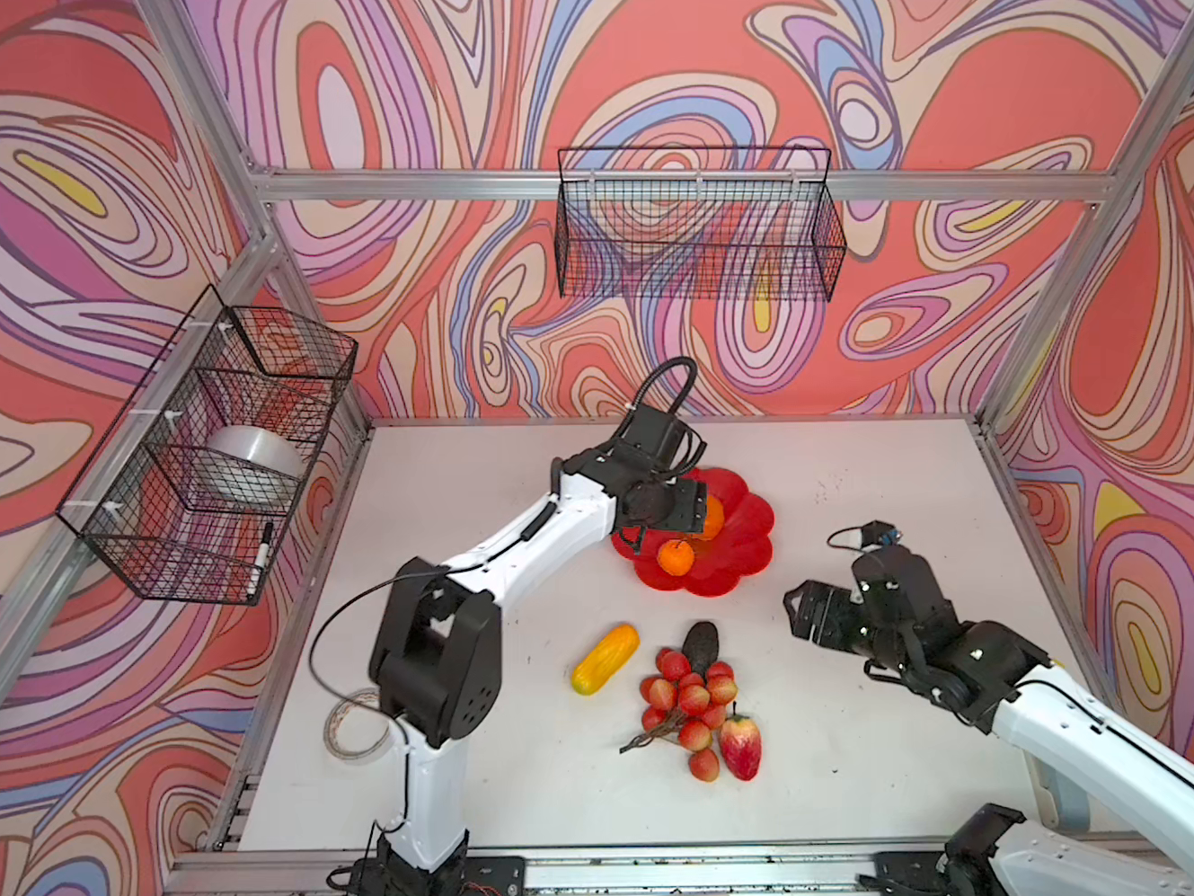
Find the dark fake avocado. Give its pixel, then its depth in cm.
(701, 644), 90.6 cm
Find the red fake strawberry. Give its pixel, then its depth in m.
(740, 740), 0.820 m
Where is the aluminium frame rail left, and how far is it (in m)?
(123, 446), 0.687 m
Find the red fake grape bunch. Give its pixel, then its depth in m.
(682, 705), 0.811 m
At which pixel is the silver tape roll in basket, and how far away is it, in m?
(243, 465), 0.714 m
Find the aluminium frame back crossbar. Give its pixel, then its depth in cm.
(262, 184), 90.7 cm
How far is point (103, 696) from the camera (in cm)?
68.0
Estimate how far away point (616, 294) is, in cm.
109.0
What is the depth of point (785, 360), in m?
1.20
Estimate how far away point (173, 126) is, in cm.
79.4
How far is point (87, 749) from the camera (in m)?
0.66
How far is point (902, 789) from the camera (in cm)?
82.9
